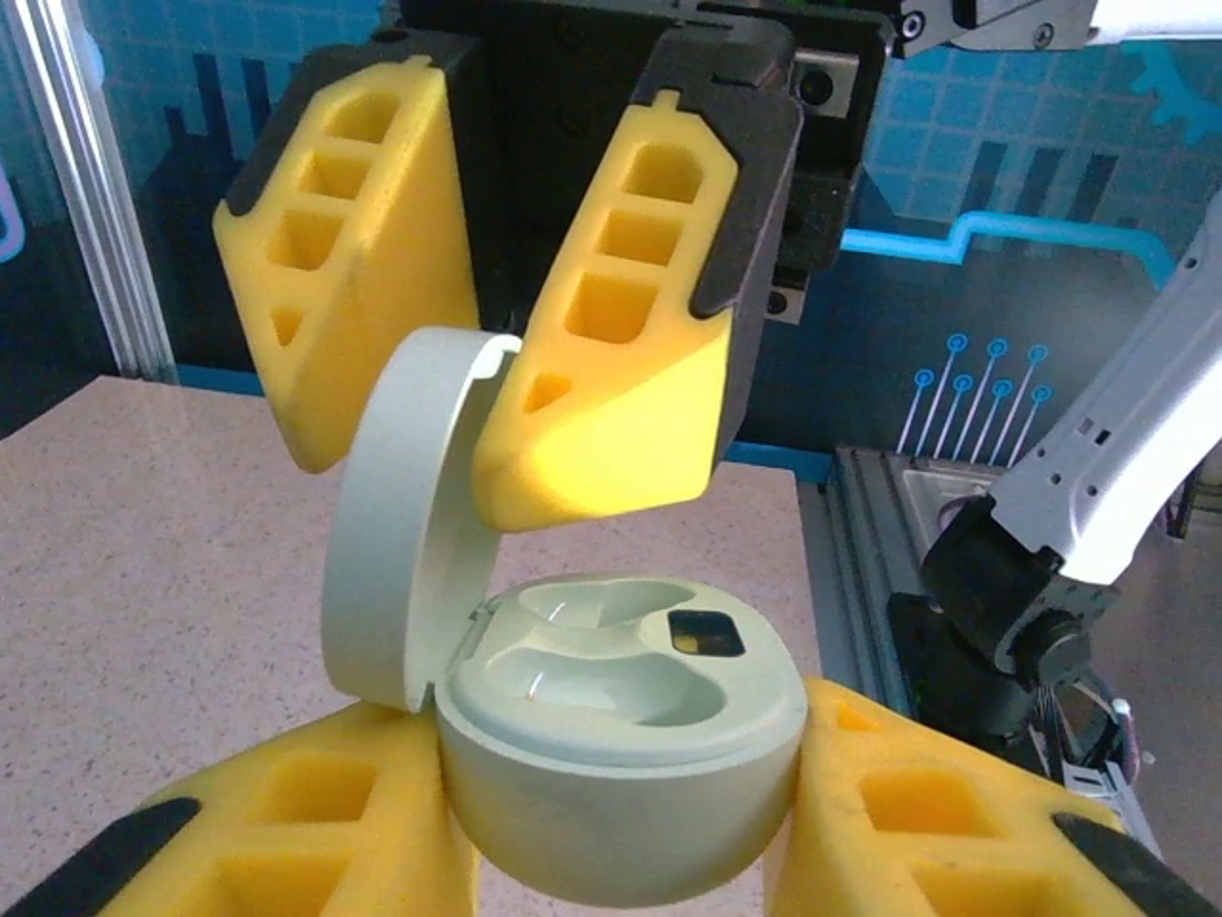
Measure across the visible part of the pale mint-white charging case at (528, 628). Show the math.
Physical size ≈ 5.2 cm
Opposite edges: (358, 436), (740, 868)
Size in pixels = √((740 - 358)² + (868 - 436)²) = 577 px
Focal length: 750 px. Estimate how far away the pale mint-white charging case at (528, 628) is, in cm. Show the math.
Distance = focal length · physical size / size in pixels = 750 · 5.2 / 577 = 6.8 cm
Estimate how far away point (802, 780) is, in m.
0.07
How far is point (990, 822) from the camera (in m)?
0.06
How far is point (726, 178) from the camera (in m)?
0.10
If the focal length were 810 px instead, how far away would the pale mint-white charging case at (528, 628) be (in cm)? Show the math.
Distance = focal length · physical size / size in pixels = 810 · 5.2 / 577 = 7.3 cm
